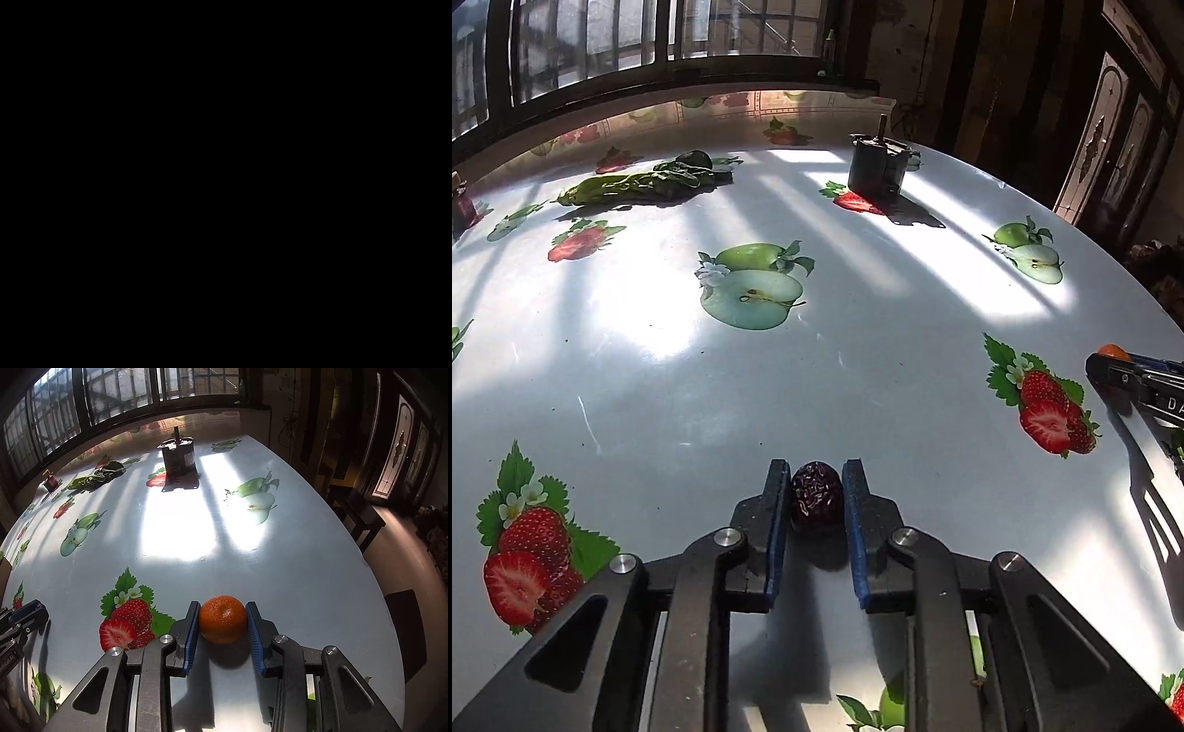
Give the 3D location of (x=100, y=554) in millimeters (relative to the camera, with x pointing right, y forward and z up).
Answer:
(-142, 166, 8)

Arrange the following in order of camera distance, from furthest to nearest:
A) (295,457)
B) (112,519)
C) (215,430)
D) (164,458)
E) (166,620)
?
1. (295,457)
2. (215,430)
3. (164,458)
4. (112,519)
5. (166,620)

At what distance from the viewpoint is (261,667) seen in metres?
0.066

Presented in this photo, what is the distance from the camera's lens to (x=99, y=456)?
409 millimetres

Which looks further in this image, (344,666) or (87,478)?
(87,478)

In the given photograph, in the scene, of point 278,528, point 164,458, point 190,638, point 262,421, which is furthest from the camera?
point 262,421

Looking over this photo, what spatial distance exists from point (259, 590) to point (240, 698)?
85 mm

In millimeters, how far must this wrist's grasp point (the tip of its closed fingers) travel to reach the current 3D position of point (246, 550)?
60

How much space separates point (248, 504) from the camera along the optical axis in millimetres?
196

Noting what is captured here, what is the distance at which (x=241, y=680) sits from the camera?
9.5cm

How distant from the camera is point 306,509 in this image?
0.148 meters

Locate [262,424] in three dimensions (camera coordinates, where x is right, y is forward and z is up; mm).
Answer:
(287, 886, 948)

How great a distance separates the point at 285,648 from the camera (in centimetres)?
6.8

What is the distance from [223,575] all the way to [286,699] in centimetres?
11.2

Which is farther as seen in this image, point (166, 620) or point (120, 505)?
point (120, 505)

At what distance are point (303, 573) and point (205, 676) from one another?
0.109 meters

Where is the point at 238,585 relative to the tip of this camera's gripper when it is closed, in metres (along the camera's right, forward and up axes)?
(0.013, 0.010, 0.017)

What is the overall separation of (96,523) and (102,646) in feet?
0.596

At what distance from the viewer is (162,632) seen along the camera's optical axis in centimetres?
11.7

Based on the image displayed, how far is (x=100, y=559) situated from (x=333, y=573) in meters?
0.235

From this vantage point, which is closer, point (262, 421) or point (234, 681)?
point (234, 681)

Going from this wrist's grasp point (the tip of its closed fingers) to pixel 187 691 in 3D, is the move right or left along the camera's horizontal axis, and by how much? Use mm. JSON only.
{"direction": "left", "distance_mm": 24}

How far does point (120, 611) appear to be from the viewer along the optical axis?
12.6cm

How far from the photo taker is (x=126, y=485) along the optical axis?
26.6 centimetres

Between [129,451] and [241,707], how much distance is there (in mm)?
641

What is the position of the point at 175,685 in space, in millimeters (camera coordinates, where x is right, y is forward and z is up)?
(-31, 94, -86)

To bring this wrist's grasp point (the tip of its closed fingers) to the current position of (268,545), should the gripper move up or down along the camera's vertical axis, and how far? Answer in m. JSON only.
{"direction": "up", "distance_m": 0.051}
